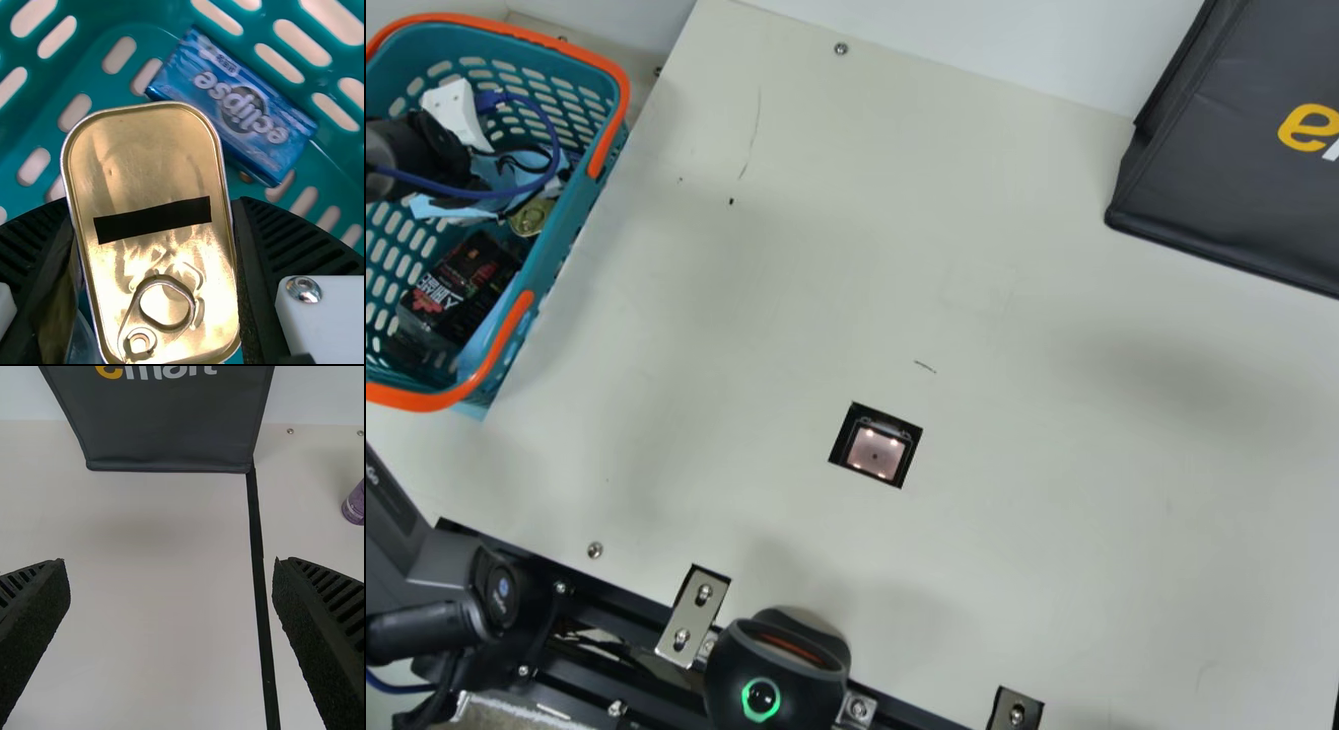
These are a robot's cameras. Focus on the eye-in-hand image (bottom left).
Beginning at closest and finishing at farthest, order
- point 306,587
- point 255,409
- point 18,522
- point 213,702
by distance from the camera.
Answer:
point 306,587
point 213,702
point 255,409
point 18,522

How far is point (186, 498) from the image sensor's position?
51.2 centimetres

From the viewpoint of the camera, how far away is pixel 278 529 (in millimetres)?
485

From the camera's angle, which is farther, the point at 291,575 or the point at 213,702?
the point at 213,702

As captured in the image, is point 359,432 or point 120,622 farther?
point 359,432

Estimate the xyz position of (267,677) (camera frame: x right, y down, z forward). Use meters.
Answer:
(0.114, 0.174, 0.393)

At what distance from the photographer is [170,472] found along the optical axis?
1.749 ft

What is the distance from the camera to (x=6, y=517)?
1.637 ft

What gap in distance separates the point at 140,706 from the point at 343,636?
372mm

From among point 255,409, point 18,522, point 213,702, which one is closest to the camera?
point 213,702

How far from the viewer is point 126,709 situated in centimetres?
38.1

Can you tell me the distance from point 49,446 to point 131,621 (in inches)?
14.41

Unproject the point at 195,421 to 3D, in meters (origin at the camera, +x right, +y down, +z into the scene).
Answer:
(0.021, -0.187, 0.437)

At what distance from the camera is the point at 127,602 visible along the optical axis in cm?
43.9

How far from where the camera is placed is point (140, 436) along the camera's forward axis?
465 mm

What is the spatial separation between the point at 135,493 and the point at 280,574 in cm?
43.9

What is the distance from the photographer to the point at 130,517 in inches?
19.58

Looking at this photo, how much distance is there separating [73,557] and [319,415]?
520mm

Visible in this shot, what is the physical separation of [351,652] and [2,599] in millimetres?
93

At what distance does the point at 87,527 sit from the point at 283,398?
41.6 cm

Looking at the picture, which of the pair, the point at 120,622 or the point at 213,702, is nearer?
the point at 213,702

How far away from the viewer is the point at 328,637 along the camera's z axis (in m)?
0.072

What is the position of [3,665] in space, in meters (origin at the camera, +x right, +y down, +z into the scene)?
(-0.043, 0.028, 0.073)
